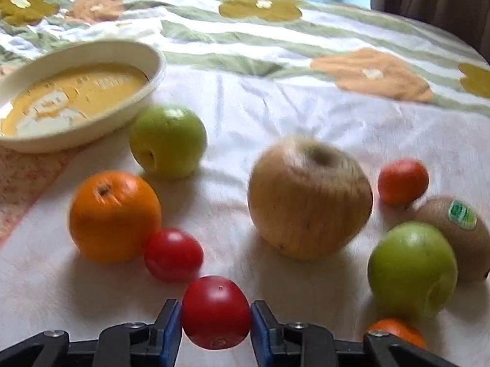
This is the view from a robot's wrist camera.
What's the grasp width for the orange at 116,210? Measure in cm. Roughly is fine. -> 6
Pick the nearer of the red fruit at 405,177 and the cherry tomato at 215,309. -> cherry tomato
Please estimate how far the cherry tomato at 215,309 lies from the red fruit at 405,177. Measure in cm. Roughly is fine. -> 18
